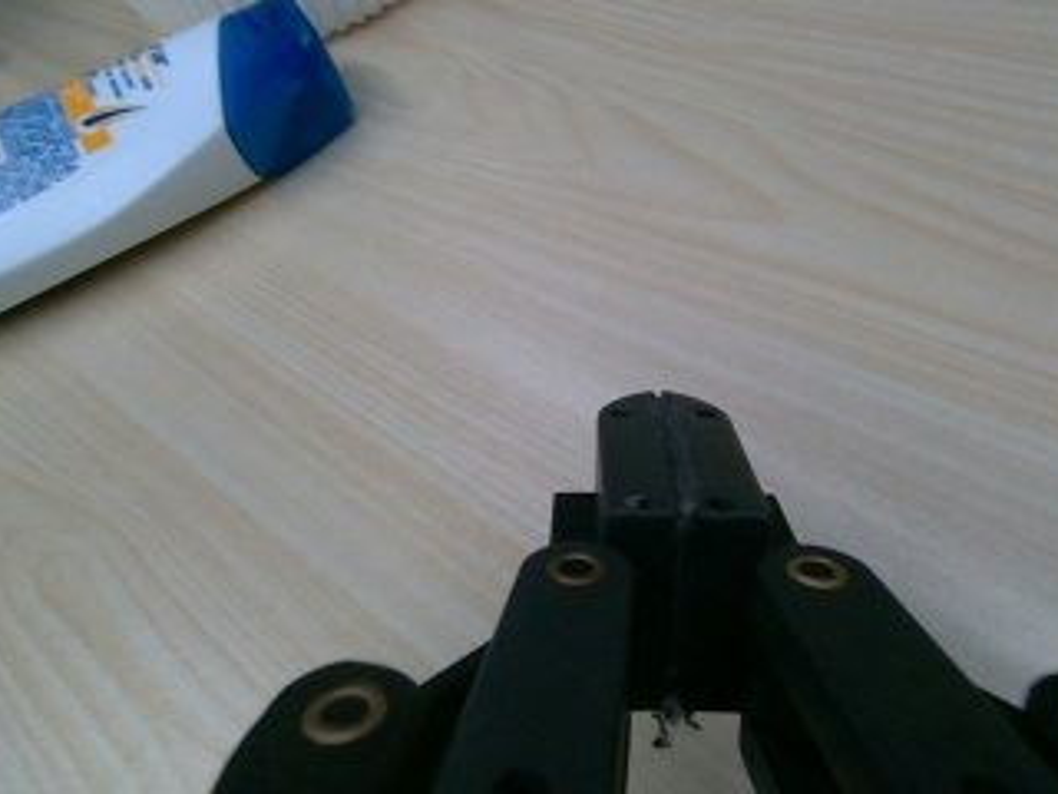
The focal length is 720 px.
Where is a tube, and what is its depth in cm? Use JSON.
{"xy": [31, 193], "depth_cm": 19.0}
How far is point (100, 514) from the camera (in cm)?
16.6
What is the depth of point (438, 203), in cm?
20.5
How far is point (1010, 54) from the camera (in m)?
0.200
